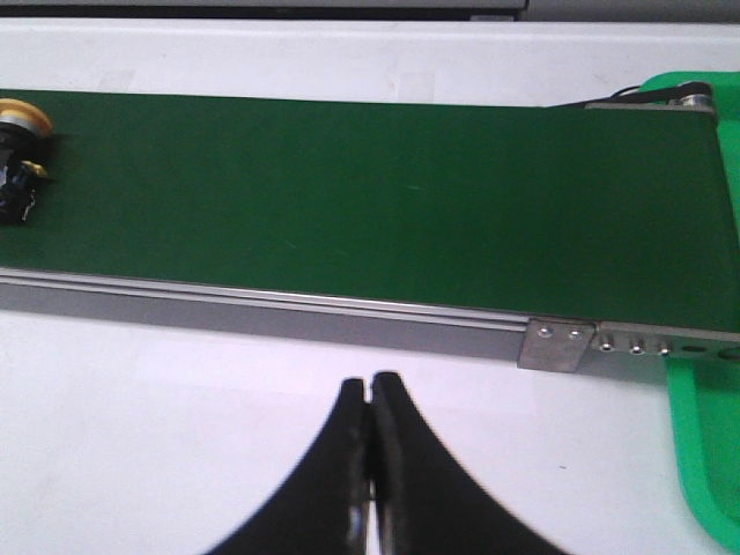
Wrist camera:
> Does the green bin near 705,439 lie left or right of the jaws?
Right.
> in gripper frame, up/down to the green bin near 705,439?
13.7 cm down.
